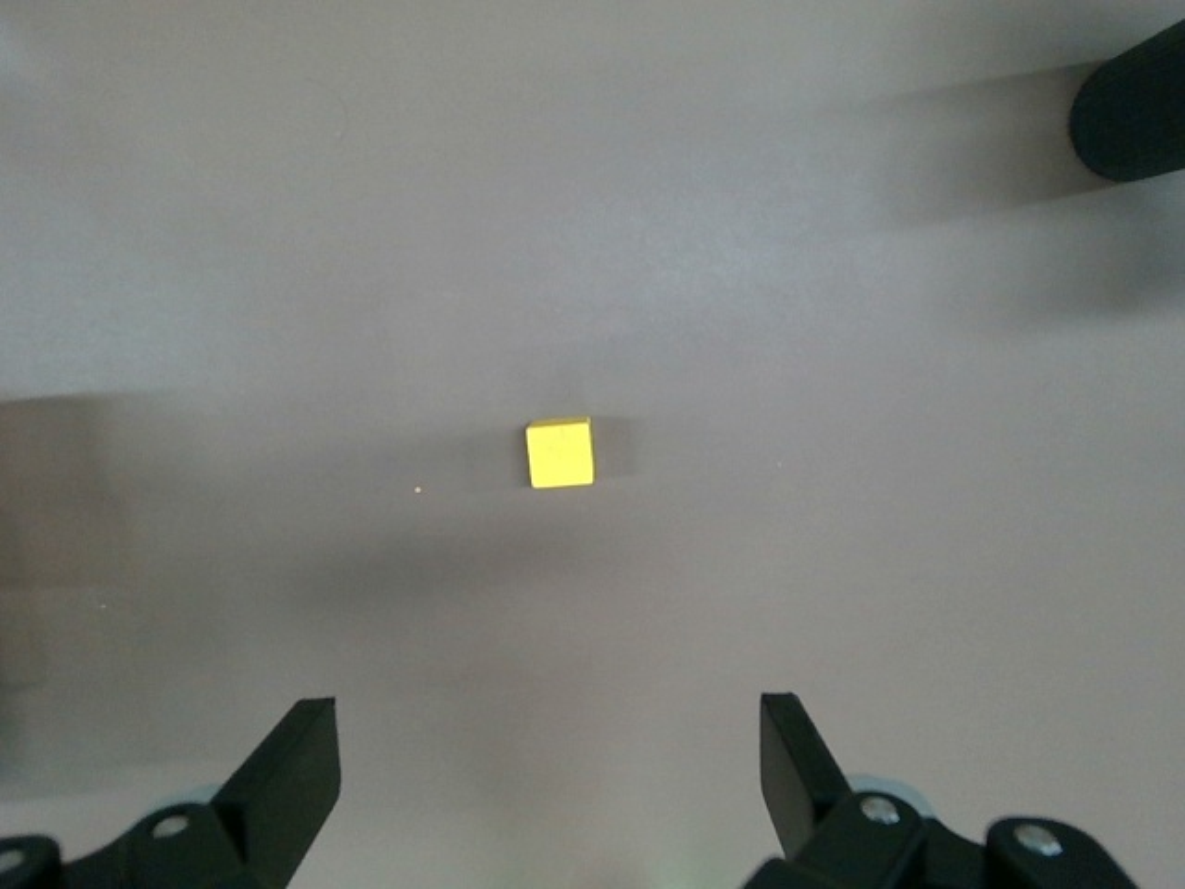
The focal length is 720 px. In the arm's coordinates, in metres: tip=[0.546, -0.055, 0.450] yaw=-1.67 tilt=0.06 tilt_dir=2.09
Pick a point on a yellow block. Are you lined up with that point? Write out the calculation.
Yellow block: pixel (560, 452)
Going straight down, the gripper lands at: (604, 438)
Offset right in the image: about -0.033 m
Offset up in the image: about -0.004 m
Image right, in the arm's axes = (cos(yaw), sin(yaw)) = (cos(-1.67), sin(-1.67)) = (-0.099, -0.995)
Image up, in the arm's axes = (-sin(yaw), cos(yaw)) = (0.995, -0.099)
Move = offset right * image right + offset up * image up = -0.033 * (-0.099, -0.995) + (-0.004) * (0.995, -0.099) = (-0.001, 0.033) m
Target = tip + move = (0.546, -0.055) + (-0.001, 0.033) = (0.545, -0.022) m
Length of the move = sqrt((-0.001)^2 + 0.033^2) = 0.033 m
Lined up (within 0.02 m)? 0.033 >= 0.02, so no
